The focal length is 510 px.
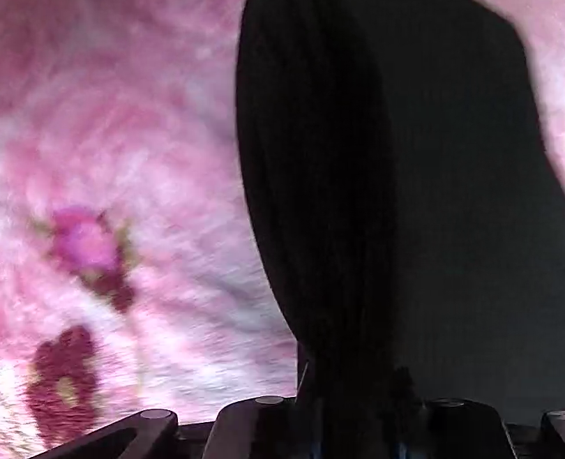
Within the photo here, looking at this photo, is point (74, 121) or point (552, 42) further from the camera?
point (552, 42)

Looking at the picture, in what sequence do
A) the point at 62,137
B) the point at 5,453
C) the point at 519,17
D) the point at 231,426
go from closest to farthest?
the point at 231,426 → the point at 5,453 → the point at 62,137 → the point at 519,17

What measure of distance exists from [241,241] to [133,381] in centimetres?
8.4

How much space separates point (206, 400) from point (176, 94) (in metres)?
0.158

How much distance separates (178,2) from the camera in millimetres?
298

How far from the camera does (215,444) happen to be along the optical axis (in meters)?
0.078

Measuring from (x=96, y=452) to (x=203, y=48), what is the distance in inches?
10.12

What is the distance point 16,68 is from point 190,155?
105mm

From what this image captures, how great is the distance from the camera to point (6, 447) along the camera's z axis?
0.159 meters

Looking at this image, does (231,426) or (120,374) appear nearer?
(231,426)

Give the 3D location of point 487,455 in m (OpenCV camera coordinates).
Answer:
(0.031, 0.035, 0.070)

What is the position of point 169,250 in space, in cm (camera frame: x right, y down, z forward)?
(-5.0, 0.9, 22.4)

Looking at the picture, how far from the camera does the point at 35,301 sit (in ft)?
0.620

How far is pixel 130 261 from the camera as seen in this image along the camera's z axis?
214mm

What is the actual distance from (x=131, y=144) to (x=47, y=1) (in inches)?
4.44

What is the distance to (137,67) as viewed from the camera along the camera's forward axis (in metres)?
0.264

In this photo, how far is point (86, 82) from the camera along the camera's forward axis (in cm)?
24.6

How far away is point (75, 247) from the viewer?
0.206 metres

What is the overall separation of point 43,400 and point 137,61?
7.08 inches

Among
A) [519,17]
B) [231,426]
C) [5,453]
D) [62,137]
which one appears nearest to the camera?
[231,426]

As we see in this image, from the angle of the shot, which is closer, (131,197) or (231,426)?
(231,426)

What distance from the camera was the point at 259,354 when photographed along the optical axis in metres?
0.218

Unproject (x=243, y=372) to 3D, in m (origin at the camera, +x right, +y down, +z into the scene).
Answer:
(-0.017, 0.059, 0.211)
